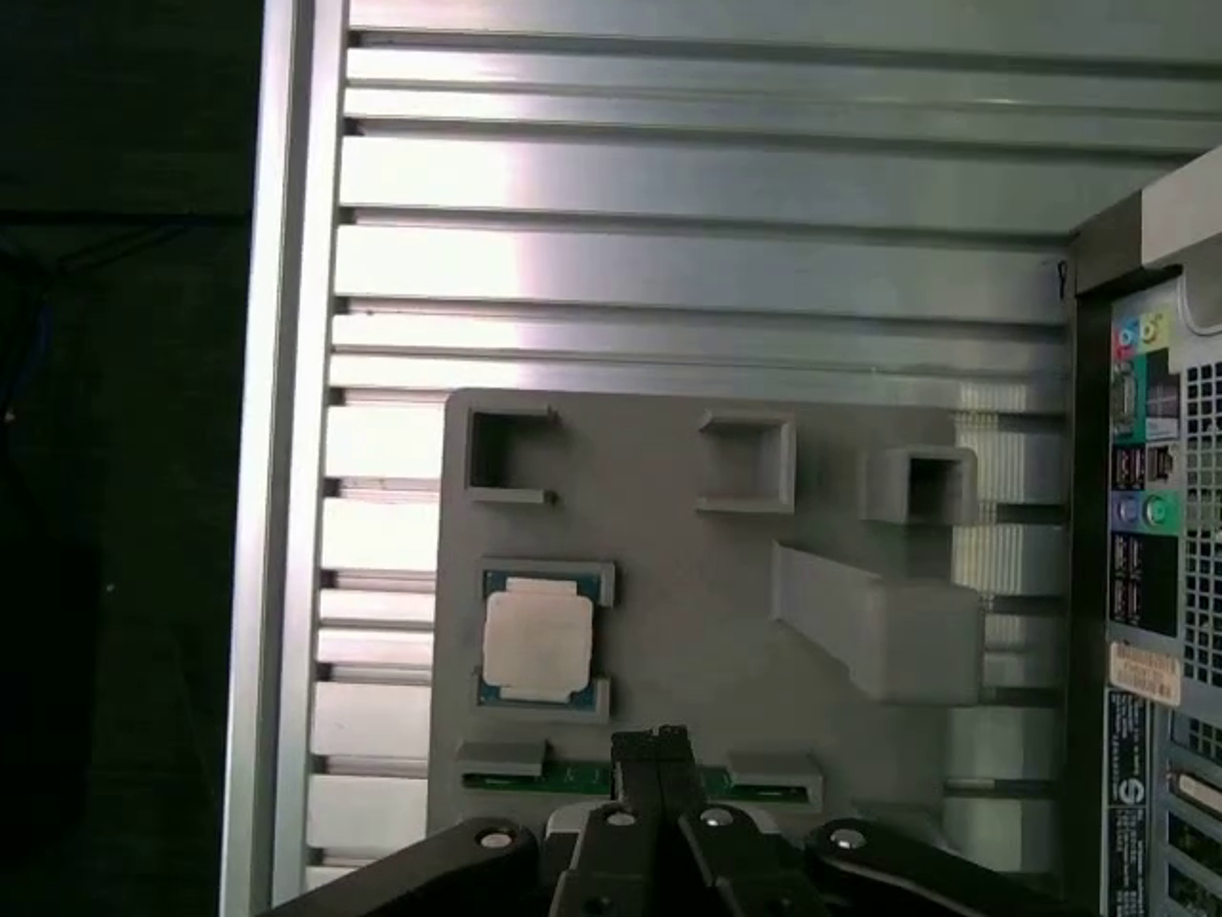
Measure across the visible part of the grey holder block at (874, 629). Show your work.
True size ~ 2.8 cm
Endpoints: (861, 690), (886, 579)
Size in pixels = sqrt((886 - 861)**2 + (690 - 579)**2) = 114 px
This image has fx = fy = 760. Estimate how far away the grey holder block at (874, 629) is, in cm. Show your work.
Depth = focal length * true size / size in pixels = 760 * 2.8 / 114 = 18.7 cm
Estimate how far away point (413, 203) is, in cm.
33.3
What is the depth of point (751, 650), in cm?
32.0
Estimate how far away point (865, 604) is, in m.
0.188
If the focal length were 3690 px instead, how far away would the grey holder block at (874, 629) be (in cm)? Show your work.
Depth = focal length * true size / size in pixels = 3690 * 2.8 / 114 = 90.6 cm
